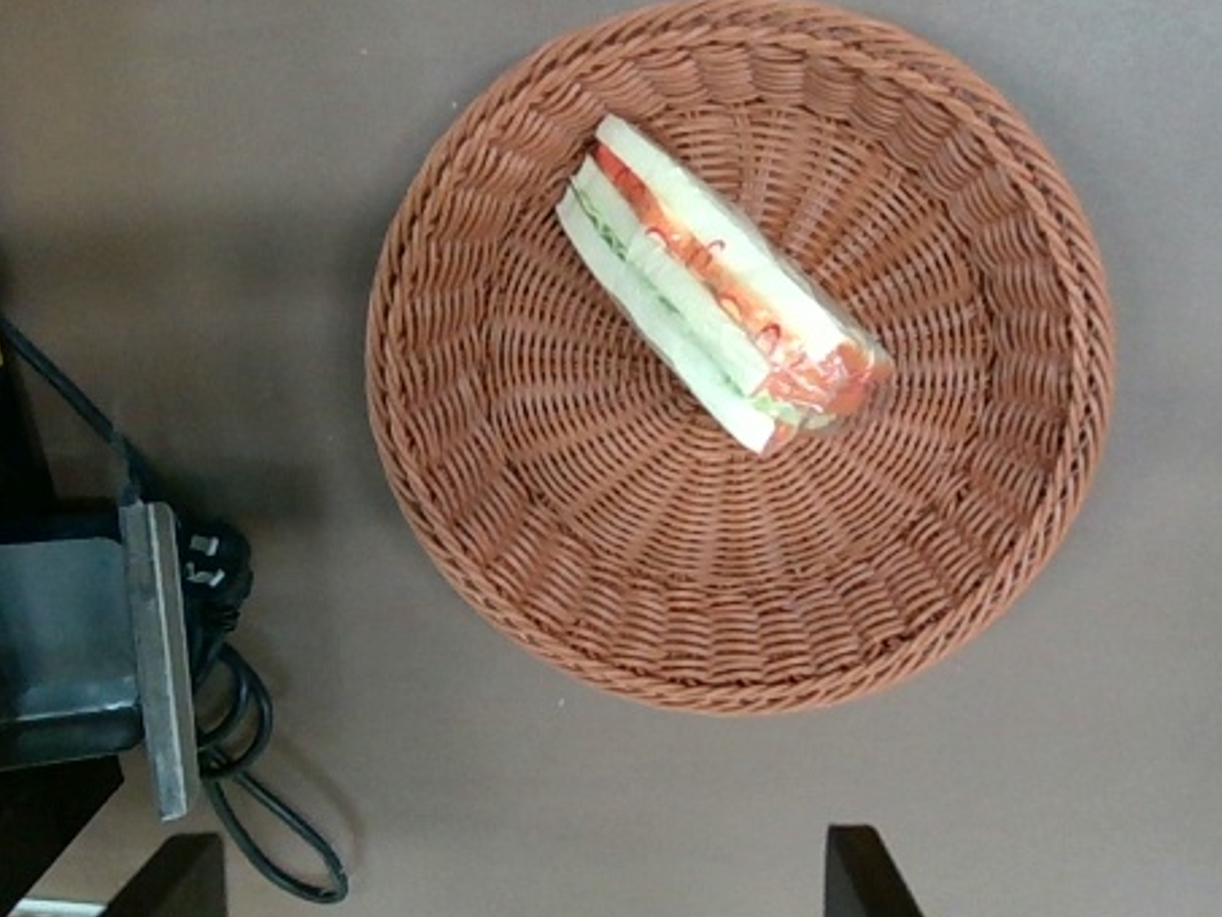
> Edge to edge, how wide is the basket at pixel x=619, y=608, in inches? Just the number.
11.5
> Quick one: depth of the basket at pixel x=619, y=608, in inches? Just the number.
18.9
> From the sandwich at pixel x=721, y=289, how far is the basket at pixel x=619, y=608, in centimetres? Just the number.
18.7
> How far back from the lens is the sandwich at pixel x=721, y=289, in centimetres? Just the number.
35.1
